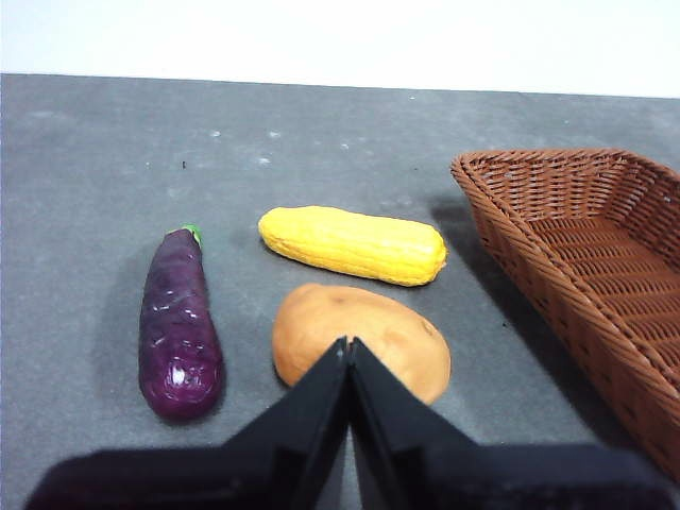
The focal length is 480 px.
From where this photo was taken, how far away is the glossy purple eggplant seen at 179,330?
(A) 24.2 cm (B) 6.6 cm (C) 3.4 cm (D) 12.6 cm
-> (A)
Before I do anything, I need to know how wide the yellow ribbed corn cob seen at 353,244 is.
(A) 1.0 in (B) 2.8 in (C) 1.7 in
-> (C)
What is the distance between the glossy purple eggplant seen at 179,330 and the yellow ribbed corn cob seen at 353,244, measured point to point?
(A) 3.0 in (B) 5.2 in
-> (B)
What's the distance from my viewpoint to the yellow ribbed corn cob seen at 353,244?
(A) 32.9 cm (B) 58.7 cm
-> (A)
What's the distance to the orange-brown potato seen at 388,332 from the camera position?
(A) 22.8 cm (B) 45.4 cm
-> (A)
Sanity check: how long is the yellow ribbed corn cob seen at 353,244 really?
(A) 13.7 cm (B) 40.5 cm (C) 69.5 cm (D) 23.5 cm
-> (A)
